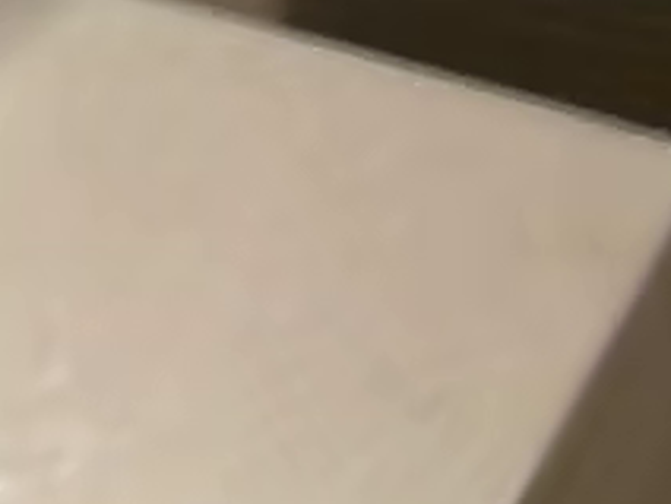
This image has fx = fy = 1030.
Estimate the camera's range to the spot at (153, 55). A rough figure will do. 23 cm
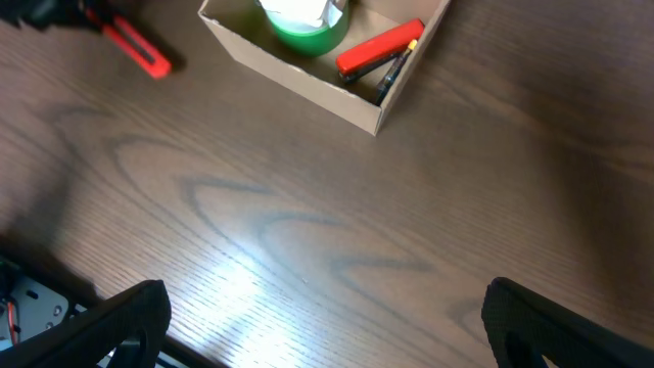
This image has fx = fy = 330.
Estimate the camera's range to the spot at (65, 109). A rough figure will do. 41 cm
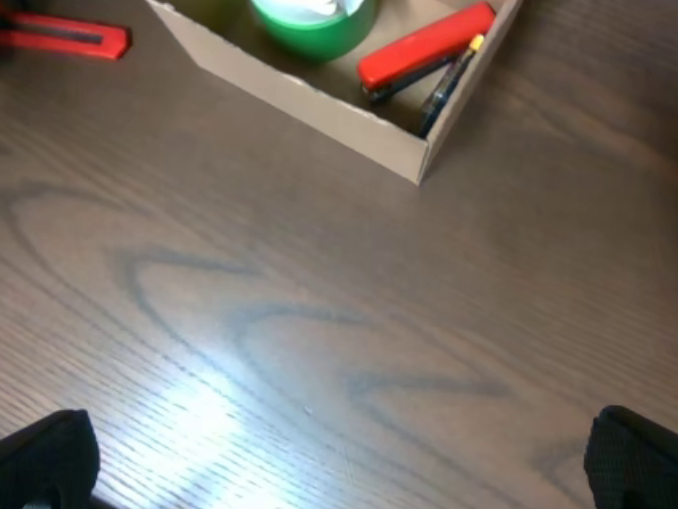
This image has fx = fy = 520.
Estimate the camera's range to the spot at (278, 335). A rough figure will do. 37 cm
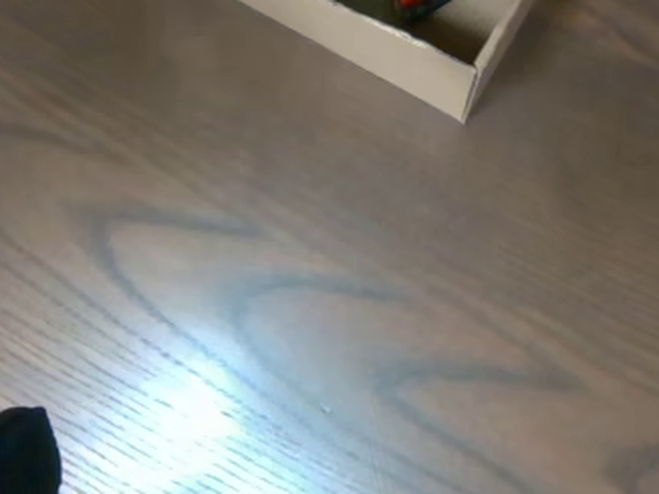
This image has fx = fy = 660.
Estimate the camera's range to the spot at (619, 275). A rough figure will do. 35 cm
